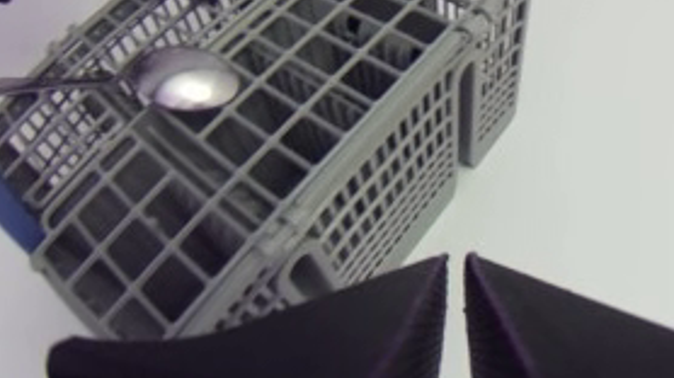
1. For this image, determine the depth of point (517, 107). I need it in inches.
11.9 in
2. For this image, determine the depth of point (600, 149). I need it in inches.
11.0 in
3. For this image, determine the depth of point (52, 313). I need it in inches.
11.6 in
